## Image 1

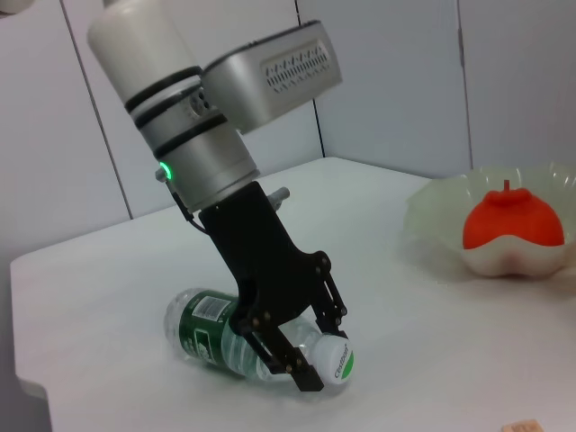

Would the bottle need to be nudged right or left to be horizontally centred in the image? Right
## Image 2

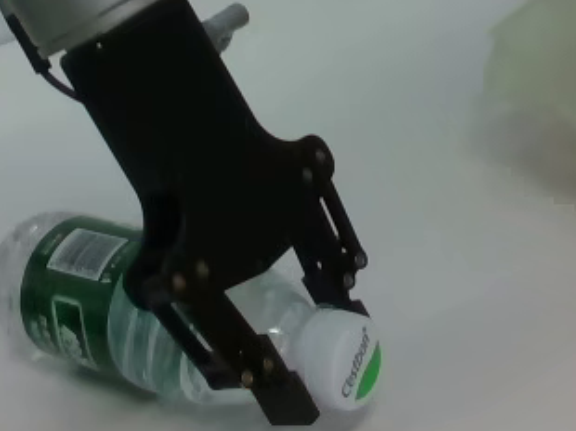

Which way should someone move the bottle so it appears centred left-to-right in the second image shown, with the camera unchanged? Right
